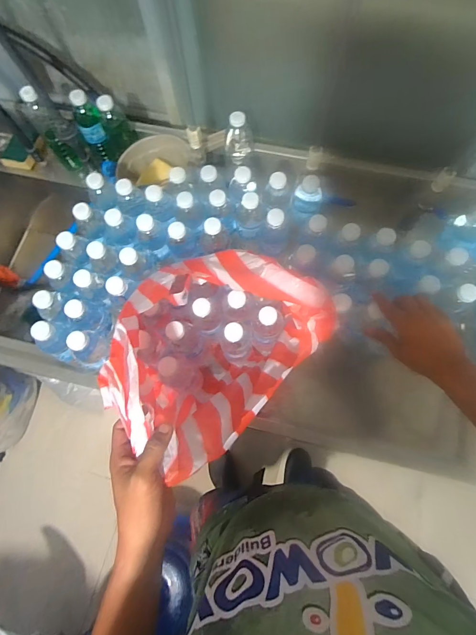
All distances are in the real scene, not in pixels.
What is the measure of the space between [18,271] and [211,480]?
1.089 meters

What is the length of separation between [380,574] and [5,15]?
1203 millimetres

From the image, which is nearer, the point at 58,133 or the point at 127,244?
the point at 127,244

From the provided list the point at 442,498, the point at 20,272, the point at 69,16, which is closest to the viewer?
the point at 69,16

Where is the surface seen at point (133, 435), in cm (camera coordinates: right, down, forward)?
(-12.4, 14.0, 41.0)

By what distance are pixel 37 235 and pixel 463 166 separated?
130.5cm

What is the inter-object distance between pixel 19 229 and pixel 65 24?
2.177ft

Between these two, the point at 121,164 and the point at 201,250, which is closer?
the point at 201,250

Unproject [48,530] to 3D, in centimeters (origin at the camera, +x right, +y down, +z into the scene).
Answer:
(-74.3, 83.5, 135.6)

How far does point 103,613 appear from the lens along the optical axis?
0.350 m

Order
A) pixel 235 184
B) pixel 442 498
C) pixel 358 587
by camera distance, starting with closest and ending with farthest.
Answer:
pixel 358 587
pixel 235 184
pixel 442 498

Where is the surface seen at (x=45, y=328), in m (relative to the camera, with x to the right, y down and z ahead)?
(-0.334, 0.020, 0.600)

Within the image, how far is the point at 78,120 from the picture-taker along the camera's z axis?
758mm

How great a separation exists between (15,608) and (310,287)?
1891mm

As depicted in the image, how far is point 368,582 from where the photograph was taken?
0.979ft

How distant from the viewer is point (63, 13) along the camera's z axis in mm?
743

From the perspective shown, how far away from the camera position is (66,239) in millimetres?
633

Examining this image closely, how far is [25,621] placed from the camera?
1.424m

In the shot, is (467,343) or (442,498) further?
(442,498)

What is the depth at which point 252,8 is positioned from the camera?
2.504ft

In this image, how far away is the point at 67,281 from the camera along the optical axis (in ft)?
2.125

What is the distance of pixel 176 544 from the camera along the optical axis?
3.524 feet

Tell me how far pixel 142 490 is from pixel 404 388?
0.586 meters
